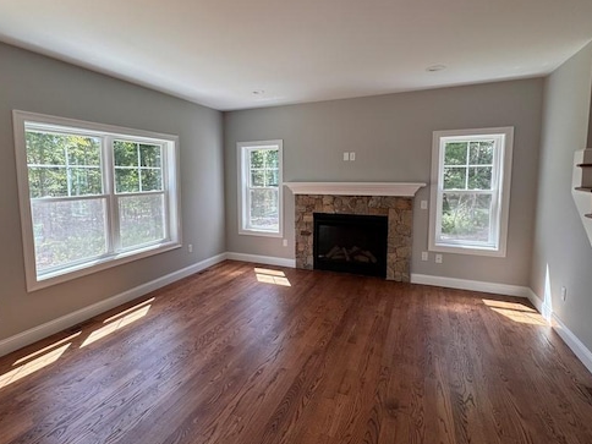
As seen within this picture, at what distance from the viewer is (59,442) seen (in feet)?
5.83

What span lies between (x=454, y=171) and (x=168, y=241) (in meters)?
3.97

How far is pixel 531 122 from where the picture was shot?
149 inches

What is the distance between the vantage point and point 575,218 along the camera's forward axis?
114 inches

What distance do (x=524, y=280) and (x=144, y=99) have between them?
5124 millimetres

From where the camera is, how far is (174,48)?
2589 mm

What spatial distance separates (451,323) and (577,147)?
192 centimetres

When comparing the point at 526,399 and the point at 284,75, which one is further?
the point at 284,75

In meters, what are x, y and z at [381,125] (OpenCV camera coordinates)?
(1.16, -1.35, 4.45)

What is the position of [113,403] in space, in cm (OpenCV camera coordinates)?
(-122, 119, 210)

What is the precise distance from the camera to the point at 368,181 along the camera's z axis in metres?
4.62

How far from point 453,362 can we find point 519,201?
235 cm

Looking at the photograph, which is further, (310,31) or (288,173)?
(288,173)

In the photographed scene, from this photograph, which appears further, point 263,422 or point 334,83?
point 334,83

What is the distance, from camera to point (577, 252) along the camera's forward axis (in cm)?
286

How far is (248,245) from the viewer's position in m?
5.49

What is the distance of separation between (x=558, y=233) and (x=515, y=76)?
1767mm

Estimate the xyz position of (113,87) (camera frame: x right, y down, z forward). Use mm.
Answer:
(-2026, -1486, 3327)

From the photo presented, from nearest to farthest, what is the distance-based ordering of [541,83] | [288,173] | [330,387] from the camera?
[330,387] < [541,83] < [288,173]

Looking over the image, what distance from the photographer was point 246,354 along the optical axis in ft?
8.84

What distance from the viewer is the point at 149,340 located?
9.42 feet

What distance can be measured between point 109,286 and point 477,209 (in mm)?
4555

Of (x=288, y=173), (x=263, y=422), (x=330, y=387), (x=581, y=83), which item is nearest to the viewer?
(x=263, y=422)
